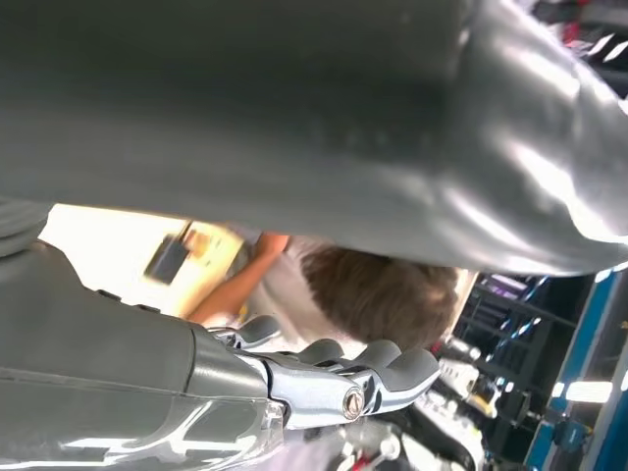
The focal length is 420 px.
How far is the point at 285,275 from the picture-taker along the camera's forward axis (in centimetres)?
82.3

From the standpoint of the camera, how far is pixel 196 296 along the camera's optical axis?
0.72 m

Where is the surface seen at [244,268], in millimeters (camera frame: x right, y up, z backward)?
(-131, -63, -807)

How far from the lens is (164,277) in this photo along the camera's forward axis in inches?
24.19

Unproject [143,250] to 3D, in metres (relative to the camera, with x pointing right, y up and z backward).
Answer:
(-0.231, -0.021, -0.581)

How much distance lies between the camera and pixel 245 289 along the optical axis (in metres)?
0.78

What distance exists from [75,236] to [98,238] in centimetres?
3.1

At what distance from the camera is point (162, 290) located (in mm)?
644

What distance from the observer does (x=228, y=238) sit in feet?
2.43

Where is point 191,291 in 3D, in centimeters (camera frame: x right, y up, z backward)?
(-20.2, -9.4, -70.7)

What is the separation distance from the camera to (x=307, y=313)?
753 millimetres

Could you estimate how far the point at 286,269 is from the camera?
830 mm

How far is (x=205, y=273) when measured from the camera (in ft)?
2.37
